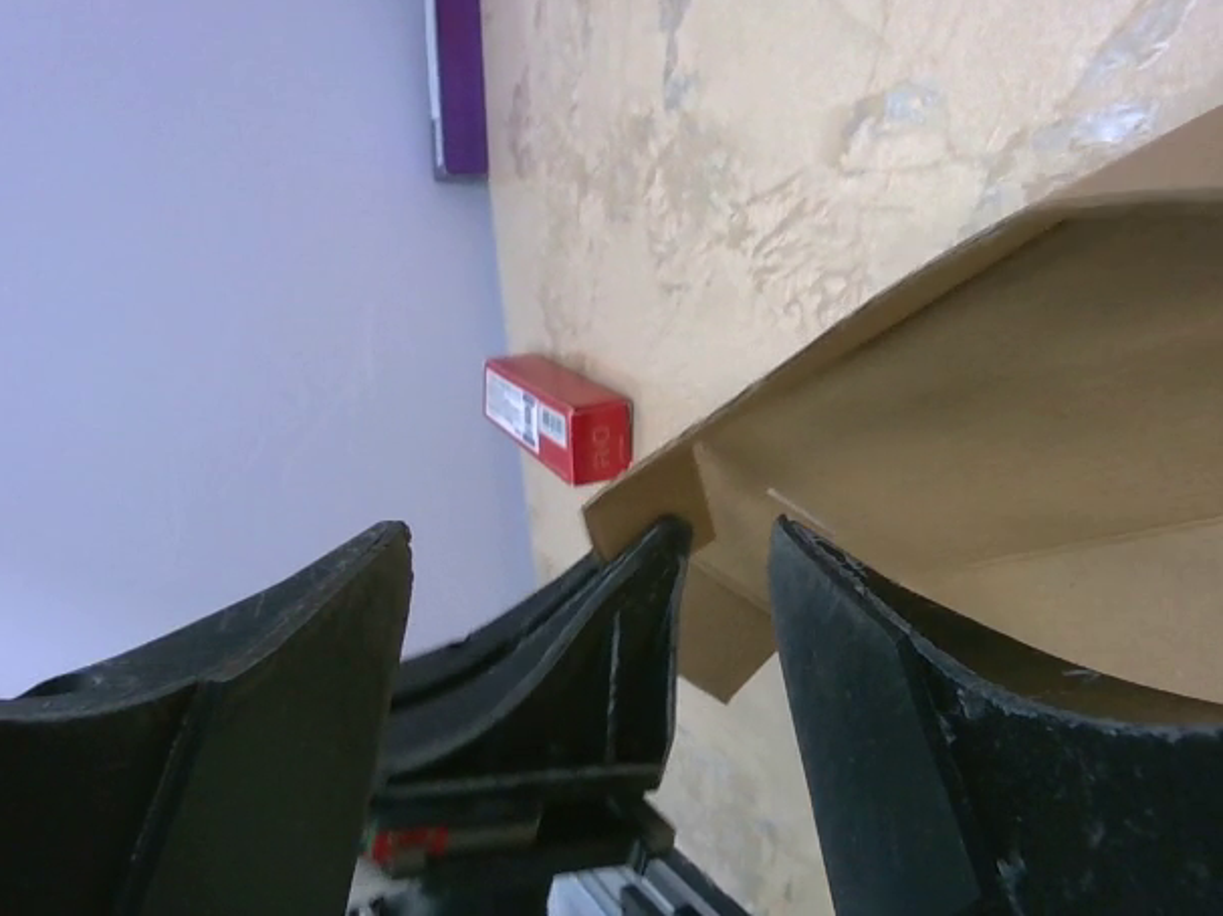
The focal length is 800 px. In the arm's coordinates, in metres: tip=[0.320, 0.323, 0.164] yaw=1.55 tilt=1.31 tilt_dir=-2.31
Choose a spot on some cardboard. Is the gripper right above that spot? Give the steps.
Cardboard: at (1002, 432)
Going straight down, the gripper lands at: (1125, 480)
Error right in the image ≈ -0.029 m
Error up in the image ≈ 0.008 m
Image right, in the arm's axes = (cos(yaw), sin(yaw)) = (cos(1.55), sin(1.55)) = (0.021, 1.000)
Image up, in the arm's axes = (-sin(yaw), cos(yaw)) = (-1.000, 0.021)
Move = error right · image right + error up · image up = -0.029 · (0.021, 1.000) + 0.008 · (-1.000, 0.021) = (-0.009, -0.029) m
Goal = tip + move = (0.320, 0.323) + (-0.009, -0.029) = (0.311, 0.294) m
Distance to move = √((-0.009)² + (-0.029)²) = 0.030 m
Lined up (within 0.02 m)? 0.030 ≥ 0.02, so no
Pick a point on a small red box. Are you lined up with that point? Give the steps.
Small red box: at (574, 422)
Going straight down, the gripper lands at: (1125, 480)
Error right in the image ≈ -0.296 m
Error up in the image ≈ -0.027 m, after correcting for the viewing angle (in raw pixels, the point is above the landing spot)
Image right, in the arm's axes = (cos(yaw), sin(yaw)) = (cos(1.55), sin(1.55)) = (0.021, 1.000)
Image up, in the arm's axes = (-sin(yaw), cos(yaw)) = (-1.000, 0.021)
Move = error right · image right + error up · image up = -0.296 · (0.021, 1.000) + (-0.027) · (-1.000, 0.021) = (0.021, -0.297) m
Goal = tip + move = (0.320, 0.323) + (0.021, -0.297) = (0.341, 0.026) m
Distance to move = √(0.021² + (-0.297)²) = 0.298 m
Lined up (within 0.02 m)? 0.298 ≥ 0.02, so no
